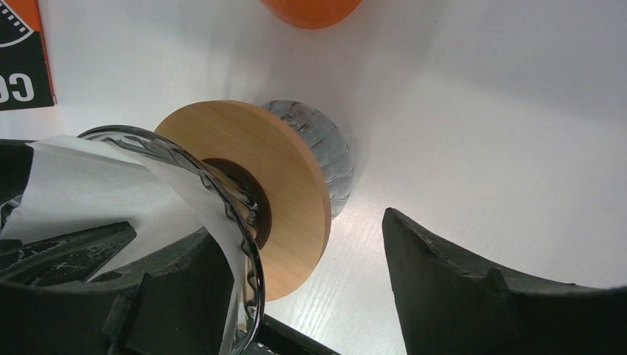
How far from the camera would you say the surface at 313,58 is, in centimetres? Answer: 24.7 centimetres.
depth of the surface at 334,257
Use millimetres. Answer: 290 millimetres.
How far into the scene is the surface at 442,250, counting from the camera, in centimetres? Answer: 9.3 centimetres.
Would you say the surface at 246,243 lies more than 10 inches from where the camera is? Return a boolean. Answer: False
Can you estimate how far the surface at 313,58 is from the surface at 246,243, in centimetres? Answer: 17.8 centimetres.
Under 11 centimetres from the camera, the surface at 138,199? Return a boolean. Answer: False
